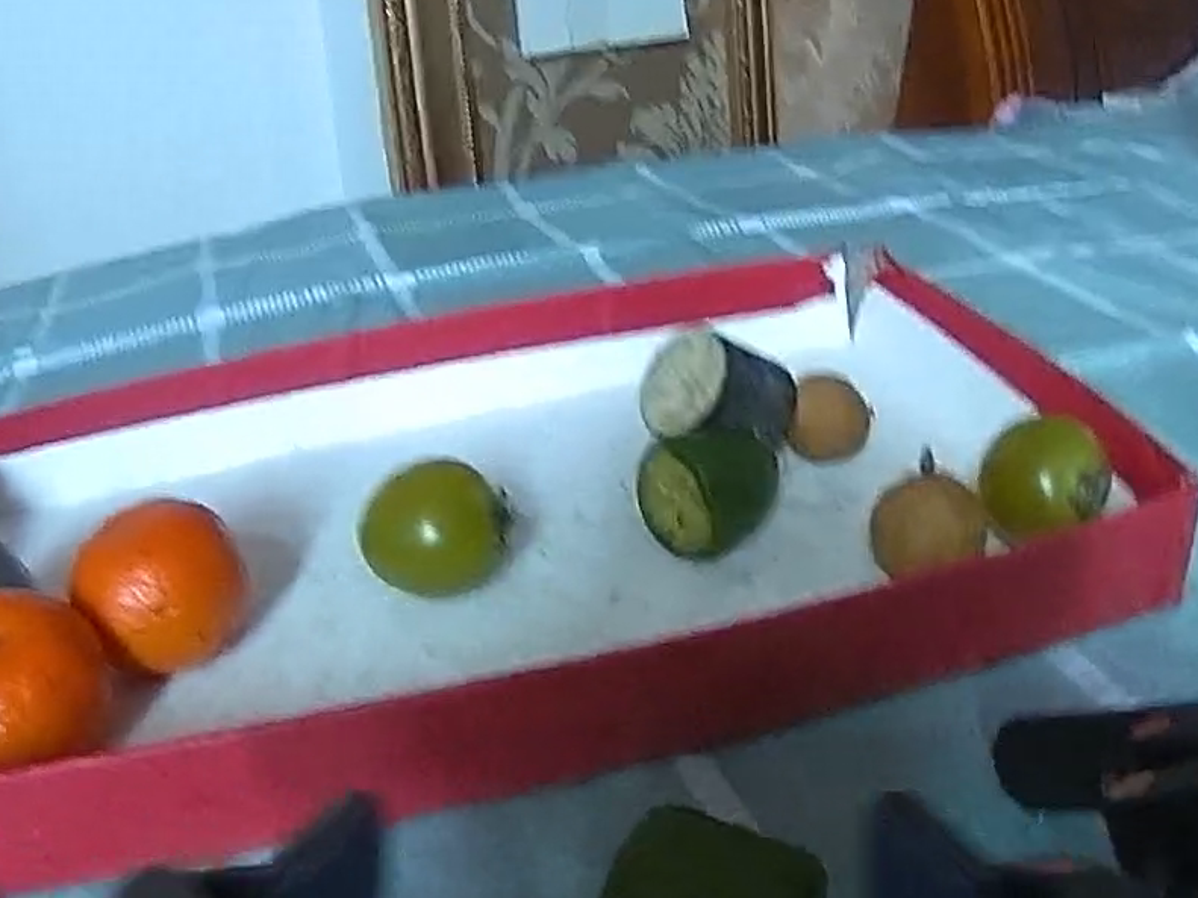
the red box at x=571, y=667 range from camera - 196 mm
grip width for the green tomato at x=436, y=524 - 34 mm
nearer to lens (the small tan round fruit at x=832, y=421 / the green tomato at x=436, y=524) - the green tomato
